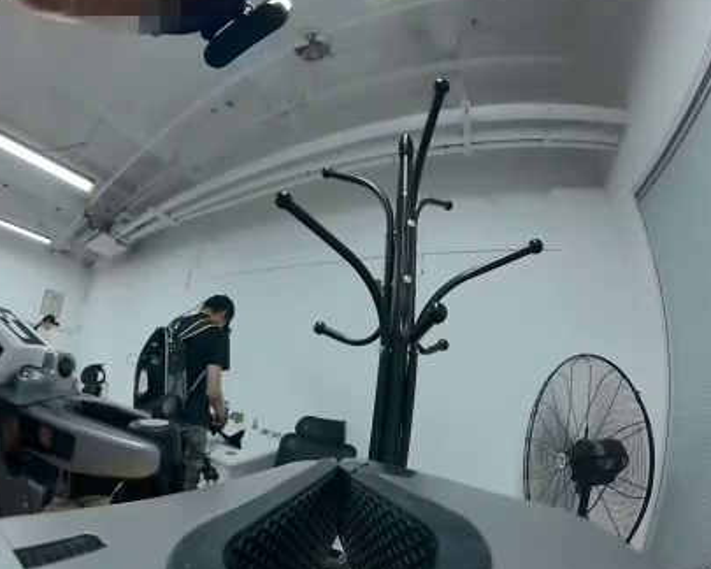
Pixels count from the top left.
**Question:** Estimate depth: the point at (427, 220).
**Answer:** approx. 1.859 m

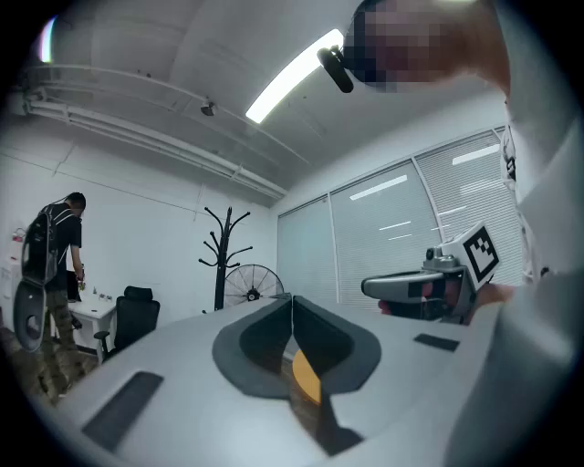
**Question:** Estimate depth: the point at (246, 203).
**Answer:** approx. 2.458 m

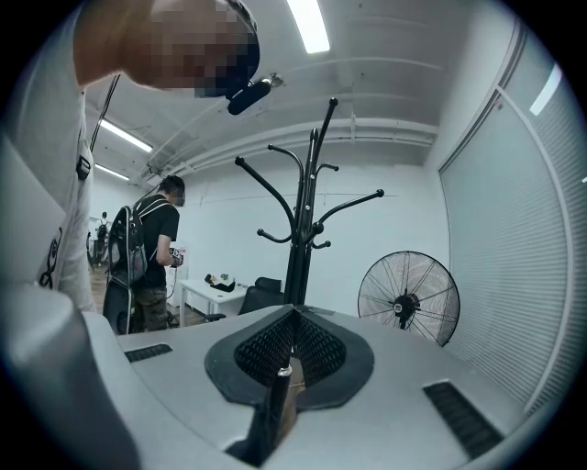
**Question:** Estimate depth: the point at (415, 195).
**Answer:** approx. 1.343 m

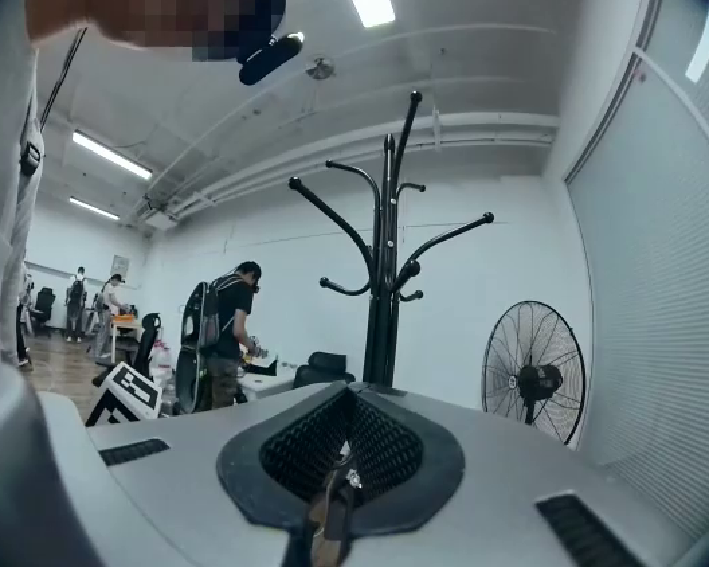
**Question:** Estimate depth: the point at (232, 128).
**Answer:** approx. 2.108 m

